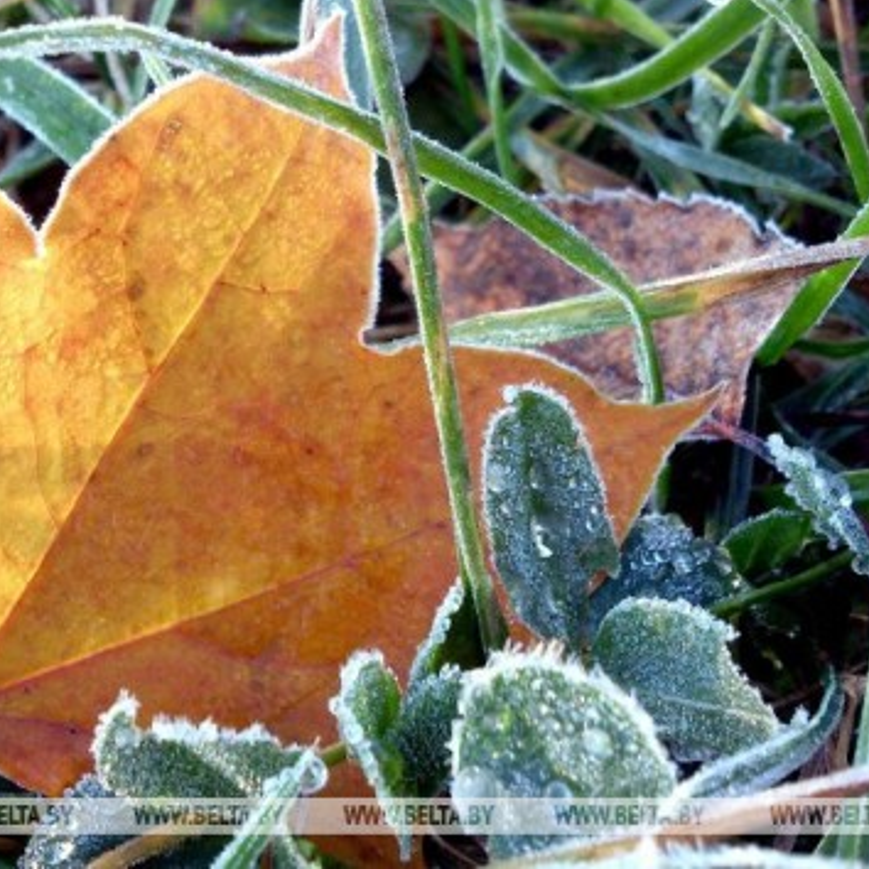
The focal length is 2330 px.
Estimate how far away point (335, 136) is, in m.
0.185
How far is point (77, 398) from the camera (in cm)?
18.3
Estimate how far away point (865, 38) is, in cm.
25.6
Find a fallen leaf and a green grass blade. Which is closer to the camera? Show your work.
Fallen leaf: at (646, 261), depth ≈ 22.8 cm
Green grass blade: at (853, 229), depth ≈ 19.9 cm
Compare the depths: 19.9 < 22.8
Closer: green grass blade
